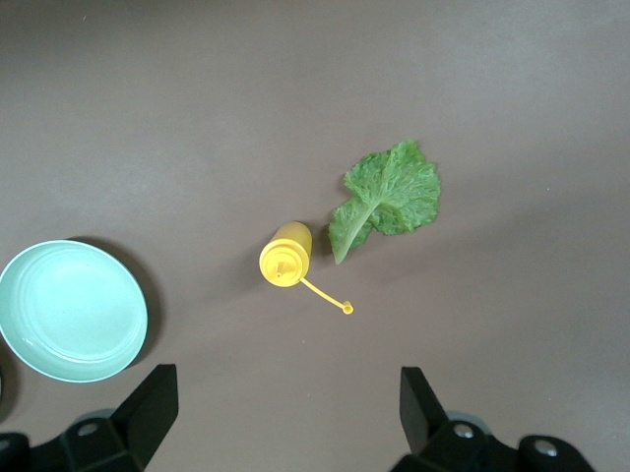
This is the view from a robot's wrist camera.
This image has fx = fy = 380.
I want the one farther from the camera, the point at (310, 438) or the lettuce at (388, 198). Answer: The point at (310, 438)
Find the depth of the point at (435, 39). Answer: 0.456 m
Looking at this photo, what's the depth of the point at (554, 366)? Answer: 0.535 m
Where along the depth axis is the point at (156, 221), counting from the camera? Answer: 0.497 m
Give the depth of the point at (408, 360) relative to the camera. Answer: 0.534 m
